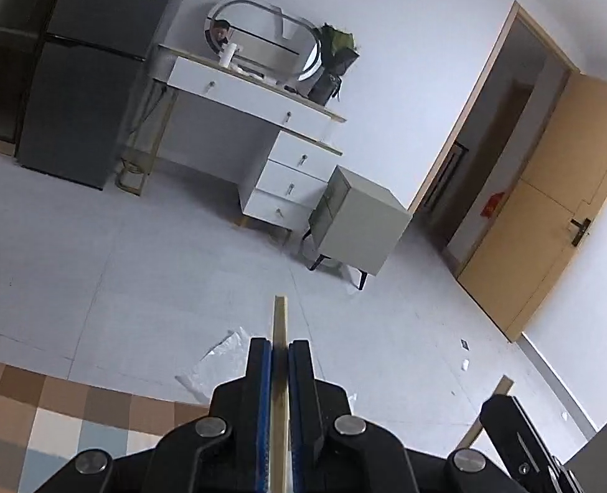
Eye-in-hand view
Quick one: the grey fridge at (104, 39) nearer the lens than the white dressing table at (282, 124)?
Yes
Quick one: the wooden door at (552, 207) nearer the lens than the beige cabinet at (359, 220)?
No
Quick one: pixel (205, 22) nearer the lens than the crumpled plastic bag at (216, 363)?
No
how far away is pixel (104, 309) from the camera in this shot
102.0 cm
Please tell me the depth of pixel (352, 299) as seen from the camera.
183.2 cm
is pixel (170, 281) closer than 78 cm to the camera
No
